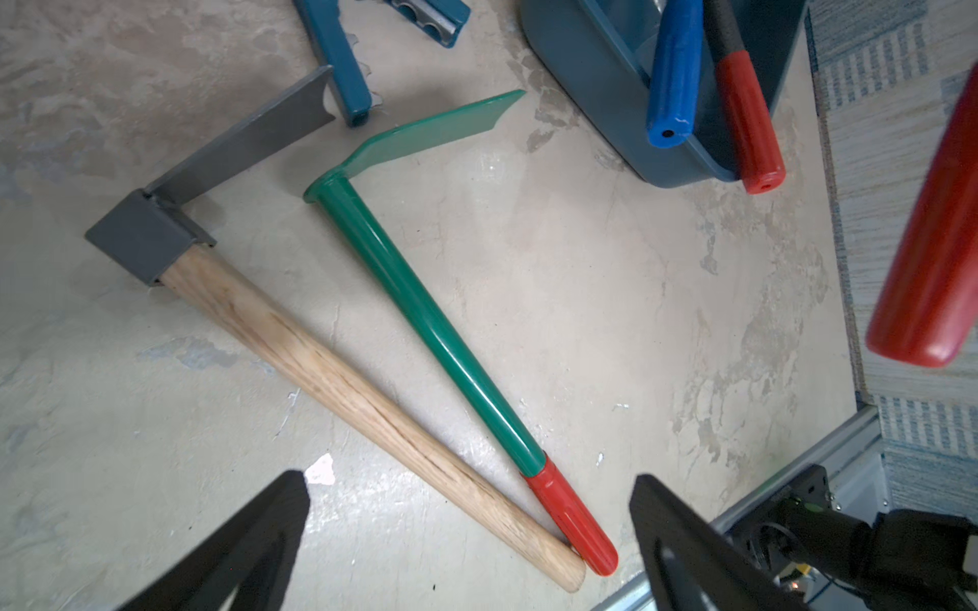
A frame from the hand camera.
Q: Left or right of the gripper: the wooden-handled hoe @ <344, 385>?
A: Aligning the TCP with the wooden-handled hoe @ <344, 385> requires a shift to the left.
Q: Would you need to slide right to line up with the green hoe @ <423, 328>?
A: no
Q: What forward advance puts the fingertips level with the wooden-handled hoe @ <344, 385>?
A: The wooden-handled hoe @ <344, 385> lies ahead of the gripper tips, along the gripper axis, by 8.6 centimetres.
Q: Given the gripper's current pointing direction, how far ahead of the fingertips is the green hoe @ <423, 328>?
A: Along where the gripper points, the separation between its tips and the green hoe @ <423, 328> is 12.0 centimetres.
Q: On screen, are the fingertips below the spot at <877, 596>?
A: No.
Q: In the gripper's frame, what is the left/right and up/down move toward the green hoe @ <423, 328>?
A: Aligning the claw with the green hoe @ <423, 328> in the tool frame takes 3.2 centimetres left and 2.5 centimetres down.
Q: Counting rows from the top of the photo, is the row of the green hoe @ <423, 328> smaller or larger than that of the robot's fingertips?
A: The row number is smaller for the green hoe @ <423, 328>.
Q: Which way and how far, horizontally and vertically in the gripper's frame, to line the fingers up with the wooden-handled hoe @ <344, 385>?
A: Aligning the claw with the wooden-handled hoe @ <344, 385> in the gripper's own frame takes 7.2 centimetres left and 3.8 centimetres down.
